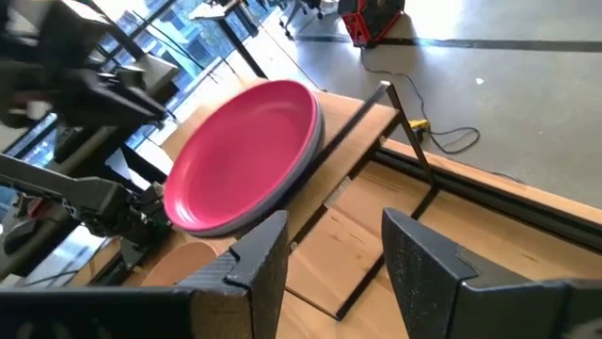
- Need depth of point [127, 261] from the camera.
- 0.604 meters, roughly.
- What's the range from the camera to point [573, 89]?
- Estimated at 1.335 meters.
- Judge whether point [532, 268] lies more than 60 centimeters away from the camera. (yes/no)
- no
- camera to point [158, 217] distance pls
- Looks like 0.643 meters.
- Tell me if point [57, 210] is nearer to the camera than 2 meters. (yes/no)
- yes
